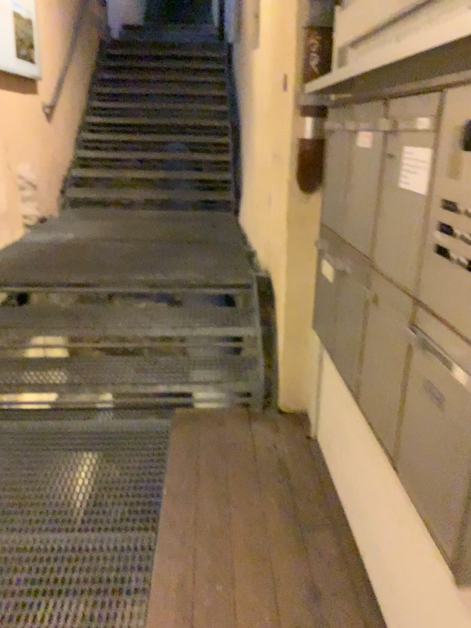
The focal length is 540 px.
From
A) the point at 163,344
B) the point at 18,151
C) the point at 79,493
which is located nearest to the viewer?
the point at 79,493

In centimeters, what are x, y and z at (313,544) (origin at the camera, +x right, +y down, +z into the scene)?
(25, 75, 178)

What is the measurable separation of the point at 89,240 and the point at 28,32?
1.66 metres

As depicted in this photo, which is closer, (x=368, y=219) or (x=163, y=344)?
(x=368, y=219)

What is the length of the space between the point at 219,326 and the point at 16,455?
1138 millimetres

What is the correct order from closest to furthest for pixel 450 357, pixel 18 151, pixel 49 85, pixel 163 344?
1. pixel 450 357
2. pixel 163 344
3. pixel 18 151
4. pixel 49 85

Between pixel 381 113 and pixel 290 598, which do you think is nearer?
pixel 381 113

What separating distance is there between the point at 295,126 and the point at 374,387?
121 cm

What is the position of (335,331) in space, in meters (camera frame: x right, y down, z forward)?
(0.32, 0.06, 1.74)

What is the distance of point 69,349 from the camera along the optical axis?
2.70 meters

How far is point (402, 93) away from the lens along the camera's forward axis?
118 cm

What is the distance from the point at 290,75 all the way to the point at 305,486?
1.62 m

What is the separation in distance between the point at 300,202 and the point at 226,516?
1235 mm

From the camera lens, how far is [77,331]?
9.10ft

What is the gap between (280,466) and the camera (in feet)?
7.22

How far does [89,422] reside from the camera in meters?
2.47

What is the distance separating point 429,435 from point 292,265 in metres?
1.43

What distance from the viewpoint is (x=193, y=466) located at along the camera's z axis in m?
2.19

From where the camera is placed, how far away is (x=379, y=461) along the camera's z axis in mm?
1496

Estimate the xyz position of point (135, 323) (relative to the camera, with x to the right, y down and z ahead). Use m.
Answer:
(-0.52, 0.05, 2.83)

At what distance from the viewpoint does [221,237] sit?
4.15 m

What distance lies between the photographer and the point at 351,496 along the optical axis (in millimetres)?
1855

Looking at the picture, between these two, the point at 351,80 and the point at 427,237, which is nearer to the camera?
the point at 427,237
